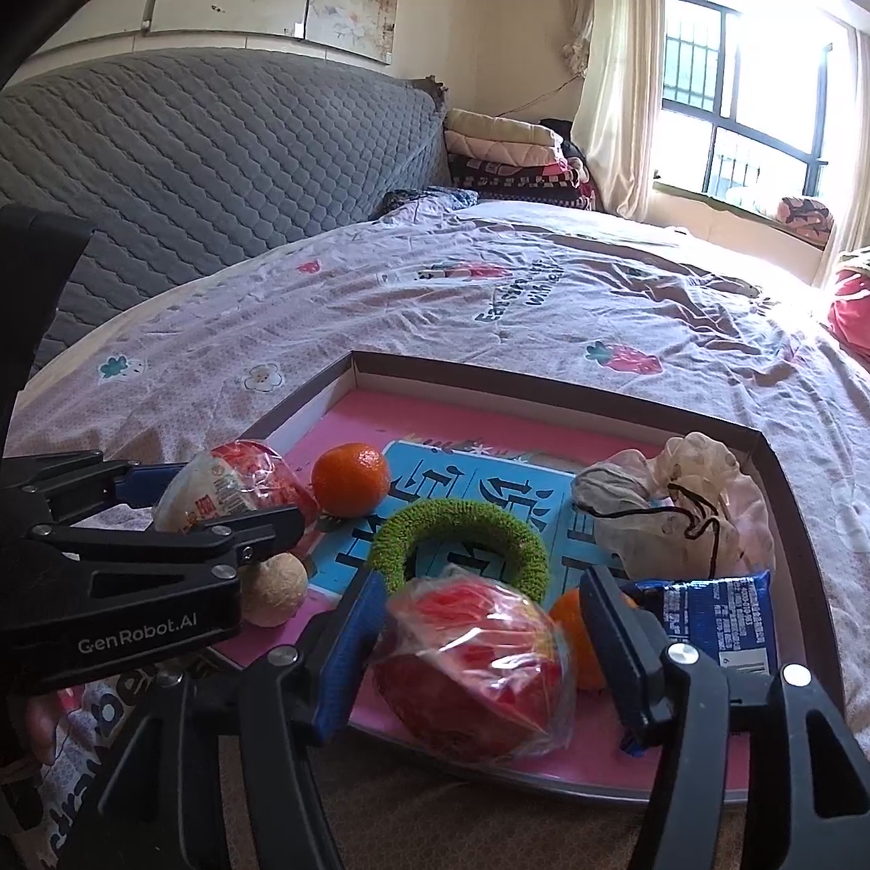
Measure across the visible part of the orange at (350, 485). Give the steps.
True size ≈ 3.6 cm
Edges: (343, 444), (356, 516)
Size in pixels = √((356 − 343)² + (516 − 444)²) = 73 px
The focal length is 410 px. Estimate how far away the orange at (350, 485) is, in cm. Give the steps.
Distance = focal length × true size / size in pixels = 410 × 3.6 / 73 = 20.2 cm
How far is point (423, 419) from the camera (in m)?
0.273
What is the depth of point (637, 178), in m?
1.876
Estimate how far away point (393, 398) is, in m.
0.291
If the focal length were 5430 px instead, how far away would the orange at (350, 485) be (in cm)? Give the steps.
Distance = focal length × true size / size in pixels = 5430 × 3.6 / 73 = 267.8 cm
